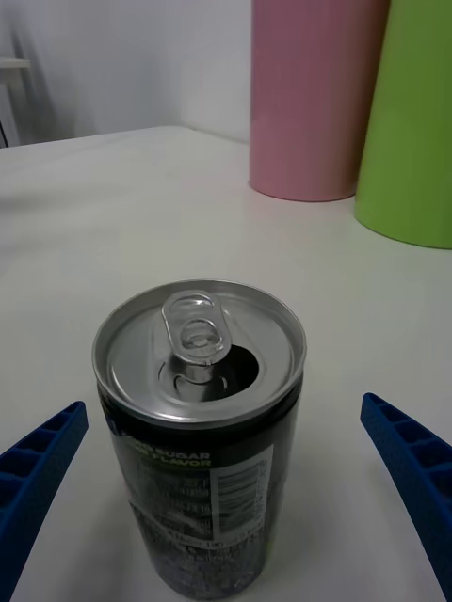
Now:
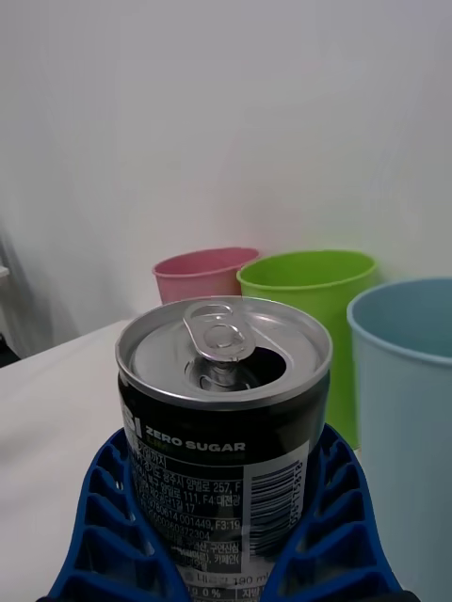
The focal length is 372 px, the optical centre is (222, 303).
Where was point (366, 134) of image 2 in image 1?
out of view
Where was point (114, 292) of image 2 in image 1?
[157, 91]
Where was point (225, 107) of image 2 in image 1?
out of view
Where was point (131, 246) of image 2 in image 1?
[191, 15]
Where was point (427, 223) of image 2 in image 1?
out of view
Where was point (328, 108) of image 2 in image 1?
out of view
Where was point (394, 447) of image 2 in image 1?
out of view
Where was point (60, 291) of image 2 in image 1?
[88, 99]
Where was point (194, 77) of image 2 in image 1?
out of view
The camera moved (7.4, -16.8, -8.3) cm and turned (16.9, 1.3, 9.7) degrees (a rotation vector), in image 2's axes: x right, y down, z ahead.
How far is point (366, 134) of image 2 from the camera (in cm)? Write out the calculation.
Same point in image 1: out of view, so can't triangulate
Depth by eye ≈ 41.9 cm
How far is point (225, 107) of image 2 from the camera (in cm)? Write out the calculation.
Same point in image 1: out of view, so can't triangulate
Depth by eye ≈ 55.2 cm
